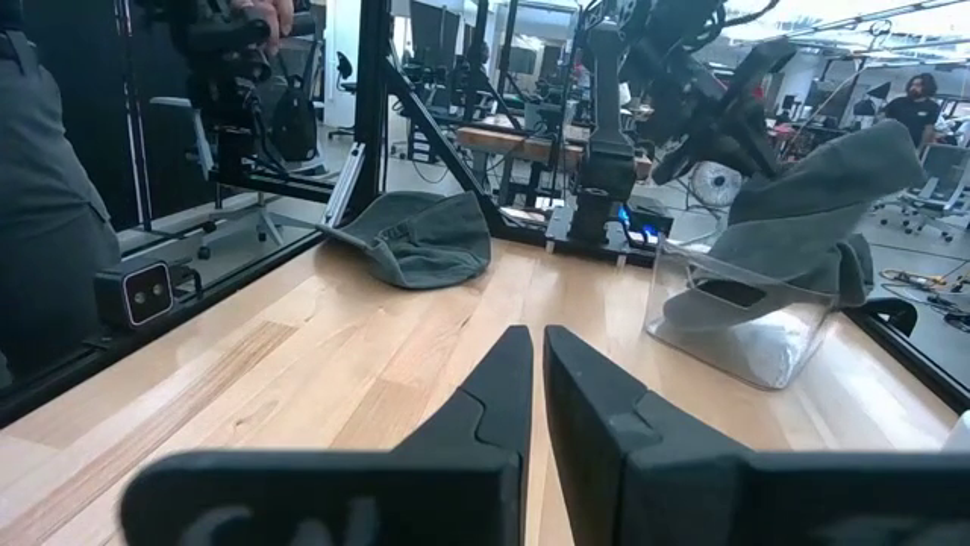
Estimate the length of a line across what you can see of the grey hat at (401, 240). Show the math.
Real span ≈ 20.6 cm
Edge pixels: (341, 240), (490, 240)
Span in pixels = 490 − 341 = 149 px
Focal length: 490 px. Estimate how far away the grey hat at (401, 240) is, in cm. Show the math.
Distance from the camera = focal length × real span ÷ span in pixels = 490 × 20.6 ÷ 149 = 67.7 cm
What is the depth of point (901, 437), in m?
0.448
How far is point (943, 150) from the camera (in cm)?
400.8
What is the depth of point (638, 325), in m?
0.593
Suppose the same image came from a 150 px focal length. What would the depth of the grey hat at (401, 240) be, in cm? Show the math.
Distance from the camera = focal length × real span ÷ span in pixels = 150 × 20.6 ÷ 149 = 20.7 cm
